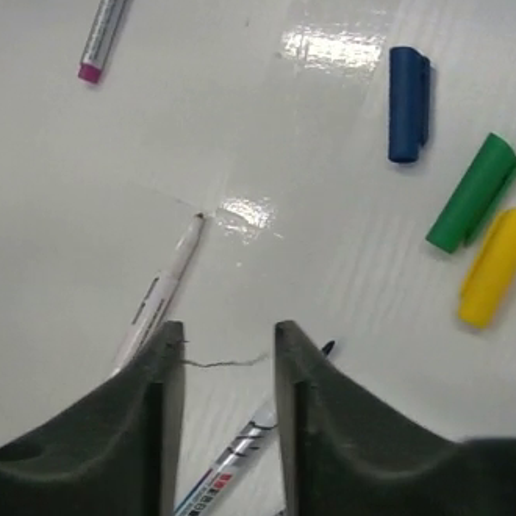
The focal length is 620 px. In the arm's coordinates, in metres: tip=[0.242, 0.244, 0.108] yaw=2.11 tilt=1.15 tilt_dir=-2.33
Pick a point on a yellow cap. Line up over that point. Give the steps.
Yellow cap: pixel (513, 232)
Spot straight below the gripper: (362, 348)
Error right in the image ≈ 0.056 m
Error up in the image ≈ 0.035 m
Image right, in the arm's axes = (cos(yaw), sin(yaw)) = (cos(2.11), sin(2.11)) = (-0.513, 0.858)
Image up, in the arm's axes = (-sin(yaw), cos(yaw)) = (-0.858, -0.513)
Move = error right * image right + error up * image up = 0.056 * (-0.513, 0.858) + 0.035 * (-0.858, -0.513) = (-0.059, 0.030) m
New position = tip + move = (0.242, 0.244) + (-0.059, 0.030) = (0.183, 0.274) m
Length of the move = sqrt((-0.059)^2 + 0.030^2) = 0.066 m
Lined up before moving (within 0.02 m)? 0.066 >= 0.02, so no
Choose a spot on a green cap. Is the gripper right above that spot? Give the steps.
Green cap: pixel (493, 172)
Spot straight below the gripper: (362, 348)
Error right in the image ≈ 0.052 m
Error up in the image ≈ 0.055 m
Image right, in the arm's axes = (cos(yaw), sin(yaw)) = (cos(2.11), sin(2.11)) = (-0.513, 0.858)
Image up, in the arm's axes = (-sin(yaw), cos(yaw)) = (-0.858, -0.513)
Move = error right * image right + error up * image up = 0.052 * (-0.513, 0.858) + 0.055 * (-0.858, -0.513) = (-0.074, 0.016) m
New position = tip + move = (0.242, 0.244) + (-0.074, 0.016) = (0.168, 0.260) m
Length of the move = sqrt((-0.074)^2 + 0.016^2) = 0.076 m
Lined up (within 0.02 m)? 0.076 >= 0.02, so no
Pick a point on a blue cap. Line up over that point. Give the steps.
Blue cap: pixel (408, 68)
Spot straight below the gripper: (362, 348)
Error right in the image ≈ 0.028 m
Error up in the image ≈ 0.099 m
Image right, in the arm's axes = (cos(yaw), sin(yaw)) = (cos(2.11), sin(2.11)) = (-0.513, 0.858)
Image up, in the arm's axes = (-sin(yaw), cos(yaw)) = (-0.858, -0.513)
Move = error right * image right + error up * image up = 0.028 * (-0.513, 0.858) + 0.099 * (-0.858, -0.513) = (-0.099, -0.027) m
New position = tip + move = (0.242, 0.244) + (-0.099, -0.027) = (0.143, 0.217) m
Length of the move = sqrt((-0.099)^2 + (-0.027)^2) = 0.103 m
Lined up before moving (within 0.02 m)? 0.103 >= 0.02, so no
